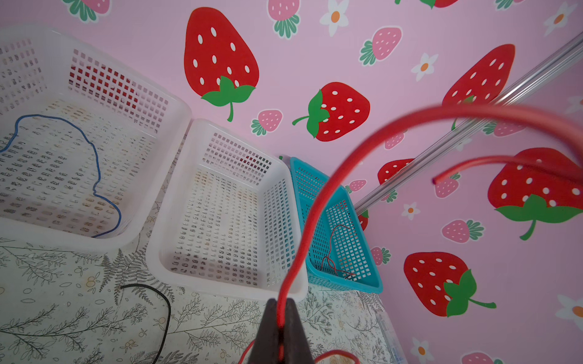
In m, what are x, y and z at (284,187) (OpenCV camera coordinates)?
(-0.021, 0.015, 0.537)

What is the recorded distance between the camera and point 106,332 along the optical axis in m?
0.246

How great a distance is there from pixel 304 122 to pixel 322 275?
397mm

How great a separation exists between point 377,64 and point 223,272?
0.580 meters

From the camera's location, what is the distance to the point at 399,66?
0.557 m

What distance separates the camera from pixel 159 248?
0.820 ft

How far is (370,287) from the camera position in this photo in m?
0.484

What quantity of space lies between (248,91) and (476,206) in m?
0.707

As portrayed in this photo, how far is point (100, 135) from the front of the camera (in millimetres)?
390

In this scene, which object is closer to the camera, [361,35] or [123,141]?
[123,141]

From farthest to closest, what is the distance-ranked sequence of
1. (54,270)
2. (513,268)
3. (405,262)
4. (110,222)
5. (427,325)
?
(405,262)
(427,325)
(513,268)
(110,222)
(54,270)

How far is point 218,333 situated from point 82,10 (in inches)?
23.58

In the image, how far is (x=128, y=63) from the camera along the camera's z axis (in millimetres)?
445

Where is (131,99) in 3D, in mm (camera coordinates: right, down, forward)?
(-338, -163, 426)

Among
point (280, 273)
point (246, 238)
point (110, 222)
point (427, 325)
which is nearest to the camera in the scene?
point (110, 222)

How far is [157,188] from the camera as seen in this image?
295 mm

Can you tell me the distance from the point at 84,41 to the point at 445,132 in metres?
0.992

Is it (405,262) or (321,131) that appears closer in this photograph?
(321,131)

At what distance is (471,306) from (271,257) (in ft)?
1.805

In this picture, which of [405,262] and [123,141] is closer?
[123,141]

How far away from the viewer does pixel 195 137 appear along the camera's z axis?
441mm

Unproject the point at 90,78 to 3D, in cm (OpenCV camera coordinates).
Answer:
(-39.2, -18.9, 39.2)

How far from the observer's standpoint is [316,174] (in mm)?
689
